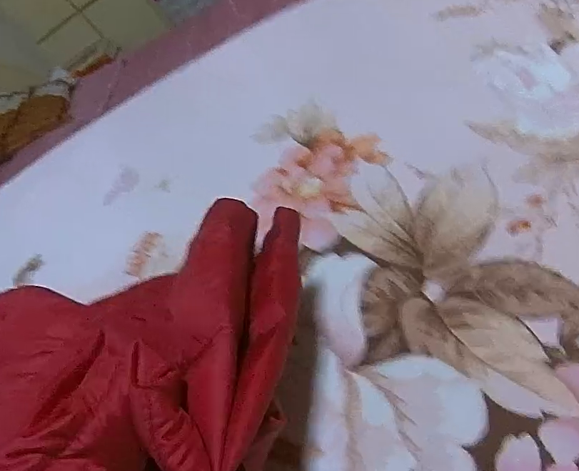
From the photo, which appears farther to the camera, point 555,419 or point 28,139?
point 28,139

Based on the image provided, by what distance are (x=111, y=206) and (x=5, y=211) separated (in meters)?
0.213

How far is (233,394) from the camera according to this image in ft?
0.440

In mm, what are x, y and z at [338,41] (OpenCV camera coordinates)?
(42, -152, 398)

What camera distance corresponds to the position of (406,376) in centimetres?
19.3

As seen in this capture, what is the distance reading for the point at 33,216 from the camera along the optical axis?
1.559 ft

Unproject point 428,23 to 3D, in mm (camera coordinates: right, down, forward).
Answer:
(103, -156, 358)

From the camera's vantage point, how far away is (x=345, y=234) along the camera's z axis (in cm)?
25.8

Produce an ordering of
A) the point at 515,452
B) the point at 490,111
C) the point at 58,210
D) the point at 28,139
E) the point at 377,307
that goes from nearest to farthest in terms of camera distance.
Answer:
the point at 515,452 < the point at 377,307 < the point at 490,111 < the point at 58,210 < the point at 28,139

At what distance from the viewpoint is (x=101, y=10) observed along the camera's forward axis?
2.198 m

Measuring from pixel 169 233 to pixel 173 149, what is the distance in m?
0.100

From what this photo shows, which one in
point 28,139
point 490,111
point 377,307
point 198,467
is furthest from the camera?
point 28,139

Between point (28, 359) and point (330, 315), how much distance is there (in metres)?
0.128

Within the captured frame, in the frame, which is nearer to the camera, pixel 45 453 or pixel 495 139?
pixel 45 453

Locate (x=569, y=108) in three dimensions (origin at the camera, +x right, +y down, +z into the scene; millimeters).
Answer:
(145, -71, 244)

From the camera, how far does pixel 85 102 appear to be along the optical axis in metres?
1.675

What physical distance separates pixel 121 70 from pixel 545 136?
1.755 meters

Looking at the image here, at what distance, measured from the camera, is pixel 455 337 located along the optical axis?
7.66 inches

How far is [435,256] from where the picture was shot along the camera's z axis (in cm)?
22.4

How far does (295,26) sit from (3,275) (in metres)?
0.344

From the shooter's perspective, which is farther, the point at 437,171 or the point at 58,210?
the point at 58,210

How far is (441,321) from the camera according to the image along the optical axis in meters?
0.202

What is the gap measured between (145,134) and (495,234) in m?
0.330
